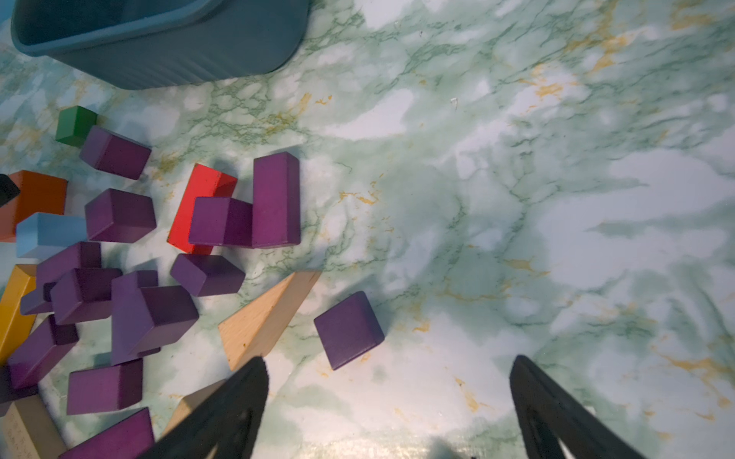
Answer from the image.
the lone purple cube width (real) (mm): 33
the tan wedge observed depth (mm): 141
